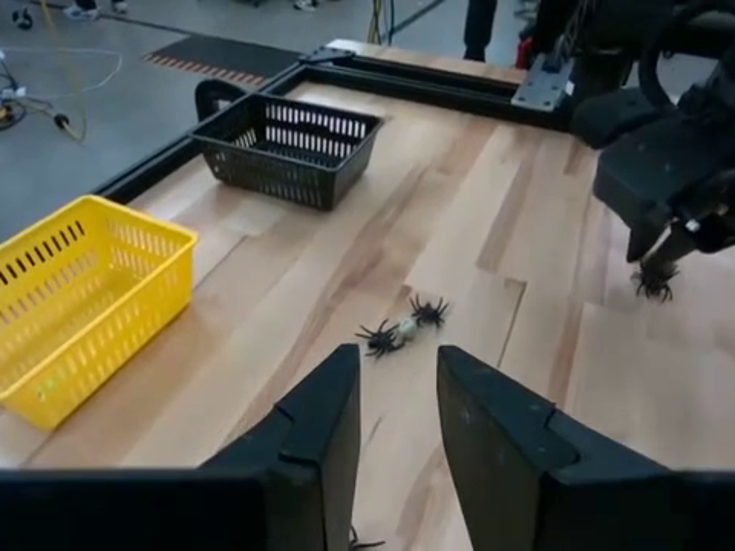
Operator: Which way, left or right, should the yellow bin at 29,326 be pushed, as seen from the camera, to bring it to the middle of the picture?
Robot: Right
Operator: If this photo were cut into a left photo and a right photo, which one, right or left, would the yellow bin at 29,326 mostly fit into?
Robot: Left
